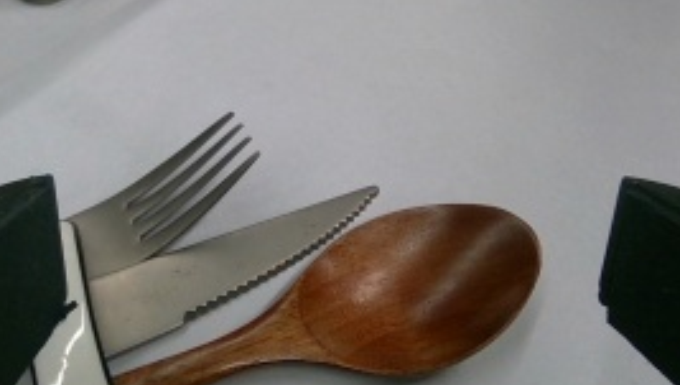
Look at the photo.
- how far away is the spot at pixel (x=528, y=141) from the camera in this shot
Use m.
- 0.203 m
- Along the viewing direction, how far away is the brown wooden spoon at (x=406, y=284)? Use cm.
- 14.5 cm
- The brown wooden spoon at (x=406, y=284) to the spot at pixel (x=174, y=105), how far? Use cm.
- 9.6 cm
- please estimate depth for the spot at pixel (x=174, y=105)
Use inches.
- 7.1 in
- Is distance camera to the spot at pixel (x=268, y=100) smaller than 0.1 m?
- No
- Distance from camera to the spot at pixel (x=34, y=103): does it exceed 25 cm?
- No
